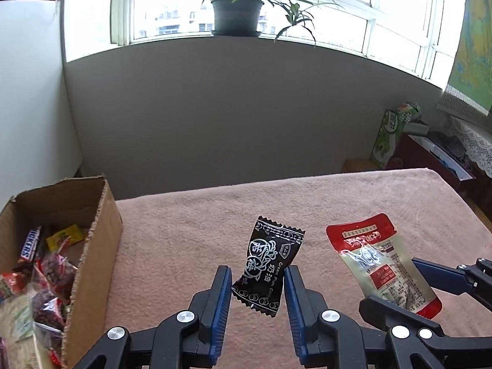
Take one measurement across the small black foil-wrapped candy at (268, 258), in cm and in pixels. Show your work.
Real span ≈ 4.3 cm
Opposite edges: (251, 307), (281, 224)
Span in the image = √((281 − 251)² + (307 − 224)²) = 88 px
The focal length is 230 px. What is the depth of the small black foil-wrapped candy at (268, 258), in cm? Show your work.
Depth = focal length × real span / span in the image = 230 × 4.3 / 88 = 11.2 cm
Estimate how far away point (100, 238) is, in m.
0.162
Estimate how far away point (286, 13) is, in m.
0.372
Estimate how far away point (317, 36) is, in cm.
116.7
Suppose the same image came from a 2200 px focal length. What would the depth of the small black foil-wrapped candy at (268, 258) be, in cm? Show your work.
Depth = focal length × real span / span in the image = 2200 × 4.3 / 88 = 107.5 cm
